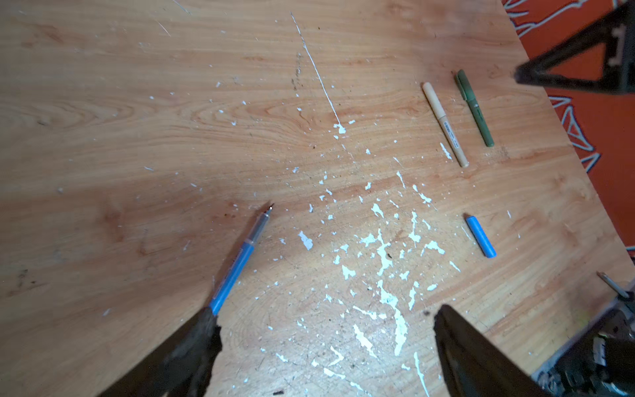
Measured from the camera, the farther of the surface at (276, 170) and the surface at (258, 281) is the surface at (276, 170).
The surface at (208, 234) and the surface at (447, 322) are 198mm apart.
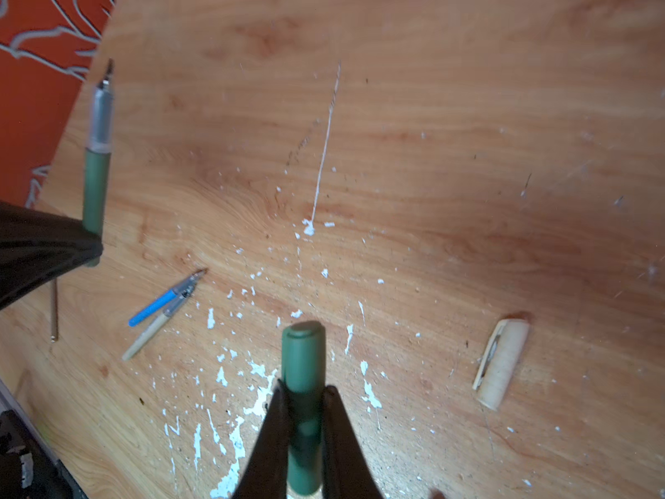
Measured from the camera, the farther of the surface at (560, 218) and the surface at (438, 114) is the surface at (438, 114).
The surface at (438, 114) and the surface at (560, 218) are 120mm apart.
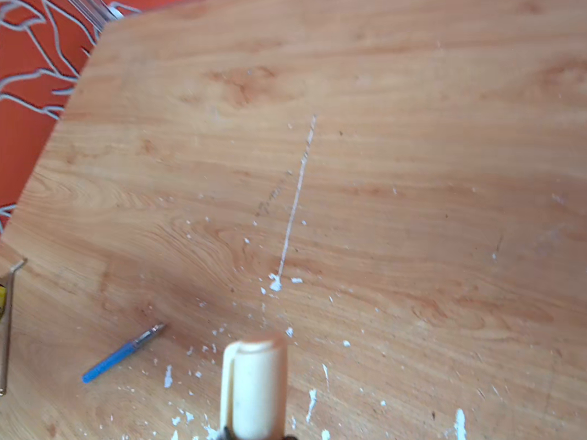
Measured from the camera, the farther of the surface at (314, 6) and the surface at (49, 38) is the surface at (49, 38).
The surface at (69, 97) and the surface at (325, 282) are 692mm apart.
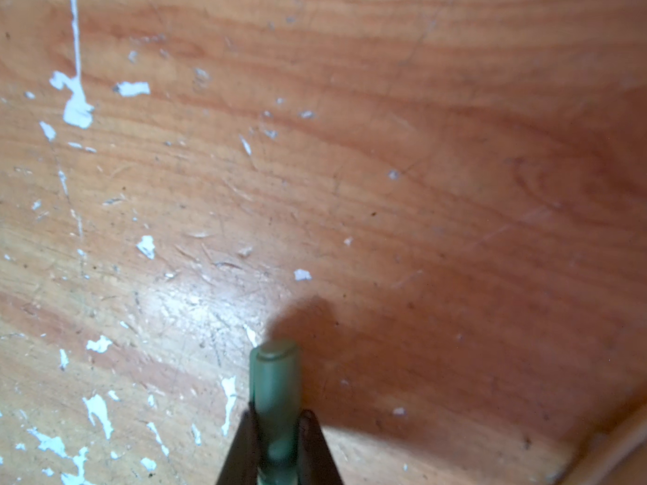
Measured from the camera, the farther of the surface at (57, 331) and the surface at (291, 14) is the surface at (57, 331).
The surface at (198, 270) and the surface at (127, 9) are 69mm apart.
